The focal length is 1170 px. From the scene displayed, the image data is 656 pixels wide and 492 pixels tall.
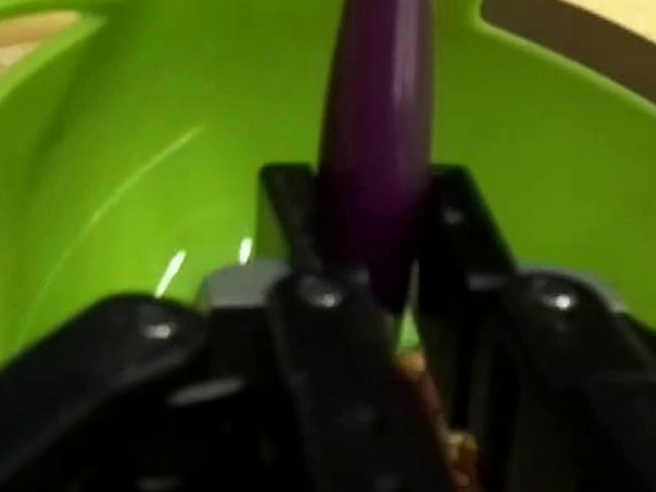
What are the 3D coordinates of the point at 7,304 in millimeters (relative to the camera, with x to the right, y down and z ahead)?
(-55, 10, 198)

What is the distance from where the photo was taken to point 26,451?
99mm

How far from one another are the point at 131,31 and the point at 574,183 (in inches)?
3.83

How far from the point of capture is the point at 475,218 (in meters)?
0.15

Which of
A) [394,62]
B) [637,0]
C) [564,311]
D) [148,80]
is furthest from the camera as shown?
[637,0]

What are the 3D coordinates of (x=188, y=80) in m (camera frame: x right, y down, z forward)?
(-0.025, -0.030, 0.207)

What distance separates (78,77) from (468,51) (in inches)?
3.04

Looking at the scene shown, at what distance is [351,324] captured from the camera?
124mm

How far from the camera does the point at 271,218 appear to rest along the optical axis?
16.0 centimetres

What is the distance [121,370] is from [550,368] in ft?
0.14

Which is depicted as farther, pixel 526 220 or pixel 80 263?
pixel 526 220

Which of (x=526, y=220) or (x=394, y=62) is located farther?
(x=526, y=220)

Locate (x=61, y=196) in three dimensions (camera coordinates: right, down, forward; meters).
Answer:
(-0.047, -0.008, 0.201)

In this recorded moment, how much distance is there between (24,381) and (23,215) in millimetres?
88

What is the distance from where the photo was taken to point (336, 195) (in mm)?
158

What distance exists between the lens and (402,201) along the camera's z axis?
0.16 metres

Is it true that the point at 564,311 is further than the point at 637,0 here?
No

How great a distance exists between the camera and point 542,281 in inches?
5.37

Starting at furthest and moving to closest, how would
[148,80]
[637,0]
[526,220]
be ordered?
[637,0]
[526,220]
[148,80]

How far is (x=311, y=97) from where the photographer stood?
22.6 cm

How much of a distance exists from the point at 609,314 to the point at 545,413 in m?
0.02

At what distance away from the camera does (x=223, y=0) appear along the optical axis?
195 millimetres

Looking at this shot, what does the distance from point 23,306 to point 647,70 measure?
12.1cm
